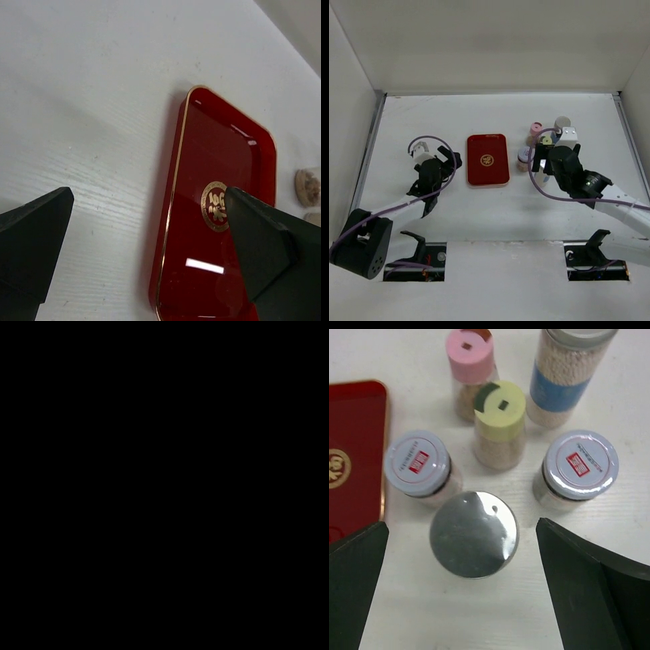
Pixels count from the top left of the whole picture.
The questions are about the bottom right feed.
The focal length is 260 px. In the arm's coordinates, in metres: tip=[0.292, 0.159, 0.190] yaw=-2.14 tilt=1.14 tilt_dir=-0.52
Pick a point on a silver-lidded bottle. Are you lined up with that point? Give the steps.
Silver-lidded bottle: pixel (473, 534)
Going straight down, the gripper lands at: (466, 529)
Gap right in the picture ≈ 0.004 m
Gap up in the picture ≈ -0.003 m
Picture right, in the arm's axes = (cos(yaw), sin(yaw)) = (cos(-2.14), sin(-2.14)) = (-0.539, -0.842)
Picture up, in the arm's axes = (-sin(yaw), cos(yaw)) = (0.842, -0.539)
Move = gap right · picture right + gap up · picture up = 0.004 · (-0.539, -0.842) + (-0.003) · (0.842, -0.539) = (-0.005, -0.002) m
Target = tip + move = (0.292, 0.159) + (-0.005, -0.002) = (0.287, 0.157) m
Distance to move = √((-0.005)² + (-0.002)²) = 0.005 m
Lined up (within 0.02 m)? 0.005 < 0.02, so yes
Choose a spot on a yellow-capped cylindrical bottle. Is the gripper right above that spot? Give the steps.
Yellow-capped cylindrical bottle: pixel (499, 406)
Going straight down, the gripper lands at: (466, 529)
Gap right in the picture ≈ 0.025 m
Gap up in the picture ≈ 0.112 m
Picture right, in the arm's axes = (cos(yaw), sin(yaw)) = (cos(-2.14), sin(-2.14)) = (-0.539, -0.842)
Picture up, in the arm's axes = (-sin(yaw), cos(yaw)) = (0.842, -0.539)
Move = gap right · picture right + gap up · picture up = 0.025 · (-0.539, -0.842) + 0.112 · (0.842, -0.539) = (0.081, -0.081) m
Target = tip + move = (0.292, 0.159) + (0.081, -0.081) = (0.373, 0.078) m
Distance to move = √(0.081² + (-0.081)²) = 0.115 m
Lined up (within 0.02 m)? 0.115 ≥ 0.02, so no
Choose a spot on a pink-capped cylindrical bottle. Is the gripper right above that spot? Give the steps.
Pink-capped cylindrical bottle: pixel (469, 356)
Going straight down, the gripper lands at: (466, 529)
Gap right in the picture ≈ 0.000 m
Gap up in the picture ≈ 0.167 m
Picture right, in the arm's axes = (cos(yaw), sin(yaw)) = (cos(-2.14), sin(-2.14)) = (-0.539, -0.842)
Picture up, in the arm's axes = (-sin(yaw), cos(yaw)) = (0.842, -0.539)
Move = gap right · picture right + gap up · picture up = 0.000 · (-0.539, -0.842) + 0.167 · (0.842, -0.539) = (0.141, -0.090) m
Target = tip + move = (0.292, 0.159) + (0.141, -0.090) = (0.433, 0.069) m
Distance to move = √(0.141² + (-0.090)²) = 0.167 m
Lined up (within 0.02 m)? 0.167 ≥ 0.02, so no
